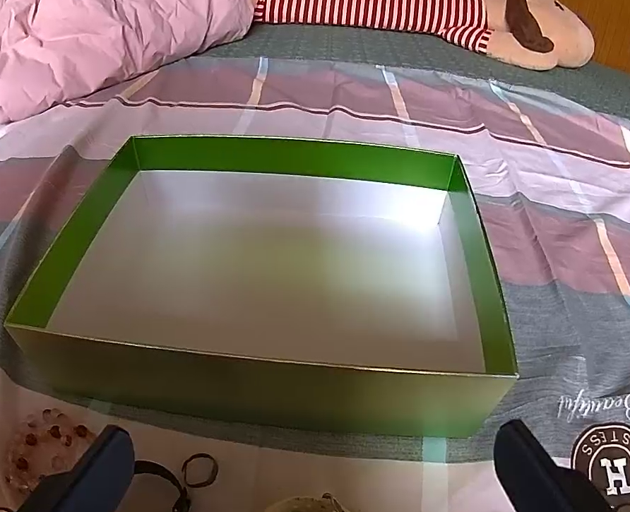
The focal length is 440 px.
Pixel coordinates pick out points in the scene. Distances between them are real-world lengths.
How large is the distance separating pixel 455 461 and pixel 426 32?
0.97 metres

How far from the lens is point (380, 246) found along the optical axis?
35.5 cm

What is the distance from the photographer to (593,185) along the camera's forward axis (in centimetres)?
47.0

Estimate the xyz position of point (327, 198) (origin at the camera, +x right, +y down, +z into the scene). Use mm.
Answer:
(10, -49, 370)

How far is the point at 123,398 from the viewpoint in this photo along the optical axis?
236 mm

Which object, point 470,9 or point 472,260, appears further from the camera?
point 470,9

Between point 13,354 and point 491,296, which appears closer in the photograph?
point 491,296

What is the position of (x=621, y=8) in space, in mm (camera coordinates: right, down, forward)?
(943, -814, 943)

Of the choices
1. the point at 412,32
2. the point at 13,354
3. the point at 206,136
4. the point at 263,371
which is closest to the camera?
the point at 263,371

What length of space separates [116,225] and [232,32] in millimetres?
593

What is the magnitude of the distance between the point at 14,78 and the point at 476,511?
0.77 m

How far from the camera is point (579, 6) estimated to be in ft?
3.22

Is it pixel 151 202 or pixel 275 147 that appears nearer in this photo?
pixel 275 147

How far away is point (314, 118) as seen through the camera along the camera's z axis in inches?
20.82

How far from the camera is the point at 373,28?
924 millimetres

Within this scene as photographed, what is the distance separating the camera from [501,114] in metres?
0.59

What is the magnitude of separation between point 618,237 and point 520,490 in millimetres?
423

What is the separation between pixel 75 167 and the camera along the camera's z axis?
1.450 ft

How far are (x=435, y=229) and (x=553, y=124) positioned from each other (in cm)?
39.5

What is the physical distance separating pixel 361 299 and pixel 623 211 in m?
0.37

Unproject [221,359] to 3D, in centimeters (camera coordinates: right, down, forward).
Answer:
(-4.3, 4.7, 19.2)

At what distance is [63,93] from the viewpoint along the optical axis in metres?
0.57

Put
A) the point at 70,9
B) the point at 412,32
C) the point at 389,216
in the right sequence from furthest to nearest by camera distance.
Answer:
the point at 412,32 → the point at 70,9 → the point at 389,216
